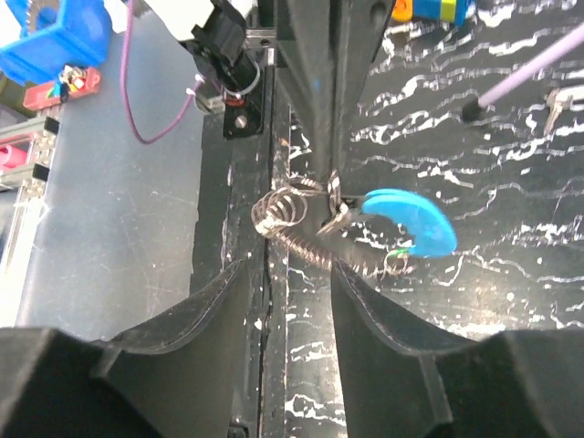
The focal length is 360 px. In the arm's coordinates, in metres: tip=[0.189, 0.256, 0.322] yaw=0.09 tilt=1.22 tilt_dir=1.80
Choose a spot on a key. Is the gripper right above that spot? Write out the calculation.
Key: at (558, 100)
Where the gripper would land: (381, 319)
Error right in the picture ≈ 0.221 m
Error up in the picture ≈ 0.238 m
Picture right, in the arm's axes = (cos(yaw), sin(yaw)) = (cos(0.09), sin(0.09)) = (0.996, 0.090)
Picture up, in the arm's axes = (-sin(yaw), cos(yaw)) = (-0.090, 0.996)
Move = error right × picture right + error up × picture up = 0.221 × (0.996, 0.090) + 0.238 × (-0.090, 0.996) = (0.199, 0.257) m
Target = tip + move = (0.189, 0.256) + (0.199, 0.257) = (0.388, 0.513) m
Distance to move = √(0.199² + 0.257²) = 0.325 m
Lined up (within 0.02 m)? 0.325 ≥ 0.02, so no
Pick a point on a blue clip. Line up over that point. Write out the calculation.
Blue clip: at (408, 209)
Where the gripper would land: (381, 319)
Error right in the picture ≈ 0.049 m
Error up in the picture ≈ 0.036 m
Picture right, in the arm's axes = (cos(yaw), sin(yaw)) = (cos(0.09), sin(0.09)) = (0.996, 0.090)
Picture up, in the arm's axes = (-sin(yaw), cos(yaw)) = (-0.090, 0.996)
Move = error right × picture right + error up × picture up = 0.049 × (0.996, 0.090) + 0.036 × (-0.090, 0.996) = (0.046, 0.040) m
Target = tip + move = (0.189, 0.256) + (0.046, 0.040) = (0.235, 0.296) m
Distance to move = √(0.046² + 0.040²) = 0.061 m
Lined up before the move (within 0.02 m)? 0.061 ≥ 0.02, so no
